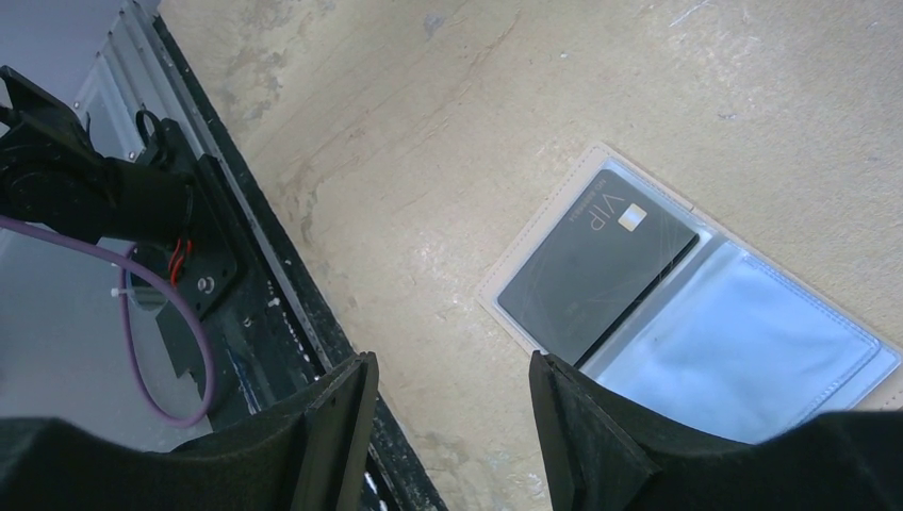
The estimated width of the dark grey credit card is 5.3 centimetres.
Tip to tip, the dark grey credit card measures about 8.6 centimetres.
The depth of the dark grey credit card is 21.5 centimetres.
